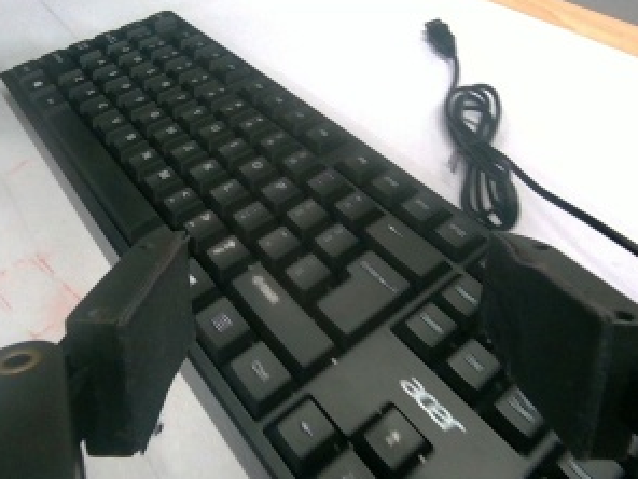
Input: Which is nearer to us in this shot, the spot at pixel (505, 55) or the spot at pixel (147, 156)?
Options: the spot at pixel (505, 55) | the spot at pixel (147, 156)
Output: the spot at pixel (147, 156)
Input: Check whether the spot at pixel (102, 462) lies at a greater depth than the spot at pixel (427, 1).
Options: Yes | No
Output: No
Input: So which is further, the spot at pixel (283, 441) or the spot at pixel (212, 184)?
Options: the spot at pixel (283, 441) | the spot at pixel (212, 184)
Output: the spot at pixel (212, 184)
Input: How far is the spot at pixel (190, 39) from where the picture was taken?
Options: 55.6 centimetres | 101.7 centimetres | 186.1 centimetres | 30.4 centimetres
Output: 30.4 centimetres
